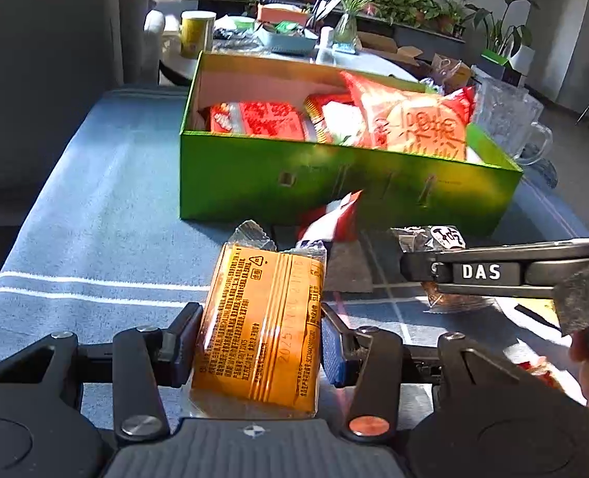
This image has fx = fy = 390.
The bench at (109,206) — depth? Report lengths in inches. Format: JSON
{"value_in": 9.6}
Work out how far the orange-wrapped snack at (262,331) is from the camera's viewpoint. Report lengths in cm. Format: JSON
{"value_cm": 12.2}
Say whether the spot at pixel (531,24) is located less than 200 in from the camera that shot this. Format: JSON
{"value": true}
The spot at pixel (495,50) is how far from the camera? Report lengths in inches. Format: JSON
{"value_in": 95.3}
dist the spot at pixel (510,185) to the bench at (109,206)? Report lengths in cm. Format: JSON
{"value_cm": 30.0}
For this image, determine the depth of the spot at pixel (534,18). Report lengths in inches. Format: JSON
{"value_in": 107.9}
